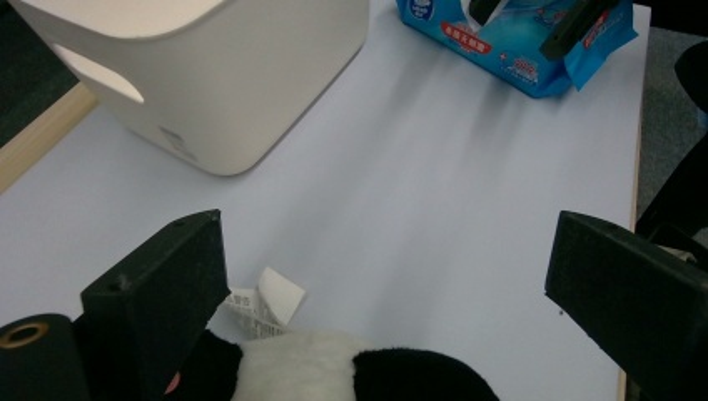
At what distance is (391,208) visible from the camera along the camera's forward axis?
0.298 metres

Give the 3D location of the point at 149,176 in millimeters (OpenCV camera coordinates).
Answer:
(-183, -21, 325)

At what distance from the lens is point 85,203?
314 millimetres

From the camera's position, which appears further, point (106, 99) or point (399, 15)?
point (399, 15)

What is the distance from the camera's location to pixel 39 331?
56 mm

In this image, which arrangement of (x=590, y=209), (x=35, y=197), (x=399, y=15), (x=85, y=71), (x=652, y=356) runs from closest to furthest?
(x=652, y=356)
(x=85, y=71)
(x=590, y=209)
(x=35, y=197)
(x=399, y=15)

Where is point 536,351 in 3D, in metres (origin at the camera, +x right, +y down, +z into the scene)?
(0.123, 0.101, 0.238)

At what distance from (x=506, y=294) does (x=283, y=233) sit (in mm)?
175

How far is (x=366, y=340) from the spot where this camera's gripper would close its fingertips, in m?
0.161

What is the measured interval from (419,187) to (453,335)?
4.72 inches

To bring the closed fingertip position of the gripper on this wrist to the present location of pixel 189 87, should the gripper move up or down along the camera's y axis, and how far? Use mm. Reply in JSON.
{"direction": "up", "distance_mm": 76}

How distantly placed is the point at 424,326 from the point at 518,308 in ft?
0.222

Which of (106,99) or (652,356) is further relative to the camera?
(106,99)

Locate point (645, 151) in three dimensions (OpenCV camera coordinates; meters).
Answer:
(0.984, -0.164, 1.202)

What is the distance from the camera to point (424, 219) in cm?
29.2

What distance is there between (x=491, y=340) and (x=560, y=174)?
0.157 meters

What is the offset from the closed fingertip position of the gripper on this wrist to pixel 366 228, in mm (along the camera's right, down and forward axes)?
(1, 16, 178)

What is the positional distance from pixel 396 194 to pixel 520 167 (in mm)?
112

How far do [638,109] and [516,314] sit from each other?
24.6 cm

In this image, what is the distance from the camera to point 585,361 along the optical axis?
9.21 inches

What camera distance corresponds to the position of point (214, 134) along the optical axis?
26.2 centimetres

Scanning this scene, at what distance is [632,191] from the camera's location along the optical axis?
0.978 feet

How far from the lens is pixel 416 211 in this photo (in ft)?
0.972

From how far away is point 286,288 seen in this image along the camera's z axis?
10.52 inches

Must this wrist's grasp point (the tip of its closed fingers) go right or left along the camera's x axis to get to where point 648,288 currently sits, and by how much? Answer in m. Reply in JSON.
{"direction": "right", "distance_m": 0.046}

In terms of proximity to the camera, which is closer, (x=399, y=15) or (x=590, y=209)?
(x=590, y=209)

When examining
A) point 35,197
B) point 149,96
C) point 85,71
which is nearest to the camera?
point 149,96
